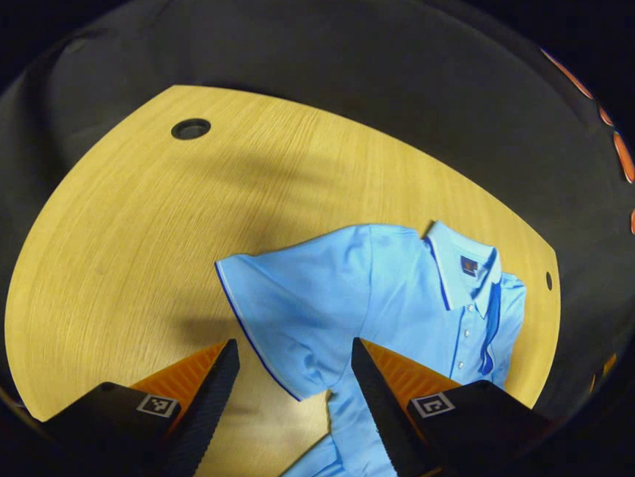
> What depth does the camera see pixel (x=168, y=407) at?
53 millimetres
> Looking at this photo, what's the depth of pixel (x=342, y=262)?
228 millimetres
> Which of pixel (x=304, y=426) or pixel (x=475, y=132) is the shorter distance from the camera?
pixel (x=304, y=426)
